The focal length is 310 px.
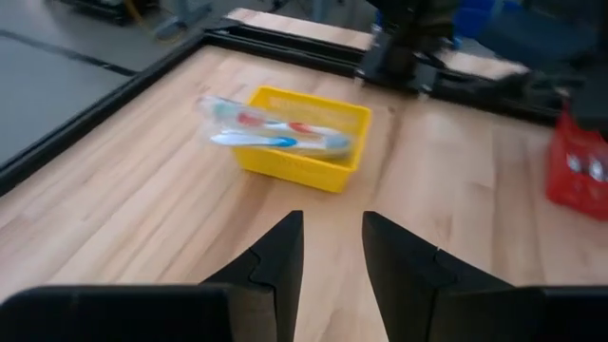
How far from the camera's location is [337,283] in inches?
11.41

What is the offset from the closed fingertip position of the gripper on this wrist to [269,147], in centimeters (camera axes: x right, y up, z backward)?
(-5.0, 4.7, -22.2)

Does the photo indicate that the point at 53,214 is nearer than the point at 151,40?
Yes

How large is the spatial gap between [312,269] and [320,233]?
1.64 inches

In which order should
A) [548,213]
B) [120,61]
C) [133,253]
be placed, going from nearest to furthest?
[133,253]
[548,213]
[120,61]

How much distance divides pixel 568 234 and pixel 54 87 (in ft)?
8.102

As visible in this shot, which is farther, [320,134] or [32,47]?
[32,47]

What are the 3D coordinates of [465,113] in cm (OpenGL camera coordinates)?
(24.7, 9.3, -47.4)

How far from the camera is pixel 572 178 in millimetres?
332

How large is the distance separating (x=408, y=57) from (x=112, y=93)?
450 mm

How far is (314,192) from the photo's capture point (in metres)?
0.361

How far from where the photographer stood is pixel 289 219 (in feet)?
0.326

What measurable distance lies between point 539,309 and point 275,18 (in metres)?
0.721

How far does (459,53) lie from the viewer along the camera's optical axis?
595 mm

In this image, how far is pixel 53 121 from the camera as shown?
5.489 feet

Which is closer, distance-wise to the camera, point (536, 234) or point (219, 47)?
point (536, 234)

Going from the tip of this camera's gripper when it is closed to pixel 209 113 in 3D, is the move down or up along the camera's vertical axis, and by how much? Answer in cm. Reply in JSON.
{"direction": "up", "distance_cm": 8.5}

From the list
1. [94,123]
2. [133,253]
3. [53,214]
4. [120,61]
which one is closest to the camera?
[133,253]

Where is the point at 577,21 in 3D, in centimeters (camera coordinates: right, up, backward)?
(132.5, 74.6, -149.3)

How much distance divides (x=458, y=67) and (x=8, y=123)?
2186 millimetres

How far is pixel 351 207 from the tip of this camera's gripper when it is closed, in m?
0.243

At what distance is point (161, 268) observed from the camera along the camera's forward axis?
0.292 meters

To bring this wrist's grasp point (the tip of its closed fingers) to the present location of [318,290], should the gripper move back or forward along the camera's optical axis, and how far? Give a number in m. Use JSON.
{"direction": "forward", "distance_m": 0.175}

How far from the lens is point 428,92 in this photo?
1.581 feet

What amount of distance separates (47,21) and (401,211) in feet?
10.734

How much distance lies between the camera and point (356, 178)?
0.379 m

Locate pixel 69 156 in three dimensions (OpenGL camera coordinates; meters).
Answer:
(-0.298, 0.022, -0.383)
